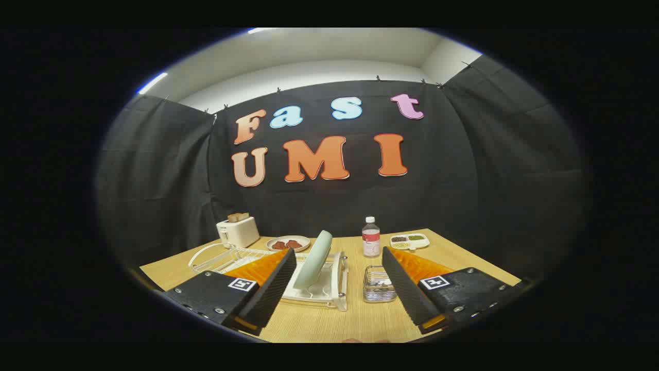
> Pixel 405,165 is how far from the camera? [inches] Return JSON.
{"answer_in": 30.6}
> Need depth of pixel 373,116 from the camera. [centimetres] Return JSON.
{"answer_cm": 78.9}
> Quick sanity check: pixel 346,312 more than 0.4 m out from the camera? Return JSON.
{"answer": false}
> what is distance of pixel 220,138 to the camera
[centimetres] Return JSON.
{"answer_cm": 93.7}
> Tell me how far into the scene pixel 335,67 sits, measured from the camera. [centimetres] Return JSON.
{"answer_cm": 84.6}
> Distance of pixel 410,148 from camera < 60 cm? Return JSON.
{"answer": false}
